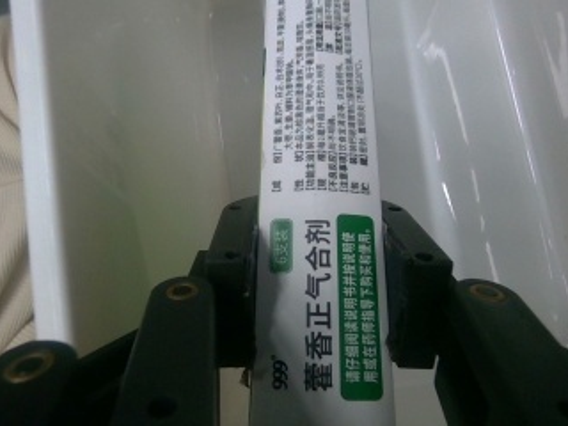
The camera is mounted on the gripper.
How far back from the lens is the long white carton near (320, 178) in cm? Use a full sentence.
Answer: Measured from the camera, the long white carton near (320, 178) is 9.0 centimetres away.
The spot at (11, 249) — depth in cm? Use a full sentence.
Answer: The spot at (11, 249) has a depth from the camera of 24.8 centimetres.
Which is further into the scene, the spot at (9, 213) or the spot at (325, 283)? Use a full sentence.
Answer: Comparing the spot at (9, 213) with the spot at (325, 283), the object at greater depth is the spot at (9, 213).
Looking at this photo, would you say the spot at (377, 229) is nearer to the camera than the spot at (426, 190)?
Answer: Yep.
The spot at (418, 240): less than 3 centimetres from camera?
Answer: Nope.
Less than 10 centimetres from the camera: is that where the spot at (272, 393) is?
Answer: Yep.
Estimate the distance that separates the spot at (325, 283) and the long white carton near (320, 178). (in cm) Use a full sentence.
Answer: Measured point to point, the spot at (325, 283) and the long white carton near (320, 178) are 2.4 centimetres apart.
